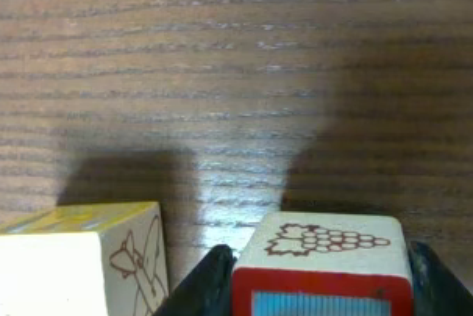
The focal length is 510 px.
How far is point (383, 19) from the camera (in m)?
0.114
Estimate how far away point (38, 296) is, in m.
0.095
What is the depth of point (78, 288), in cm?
9.4
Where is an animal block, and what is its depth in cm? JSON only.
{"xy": [322, 269], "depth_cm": 7.5}
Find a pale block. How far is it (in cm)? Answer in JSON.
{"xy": [64, 274], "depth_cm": 9.4}
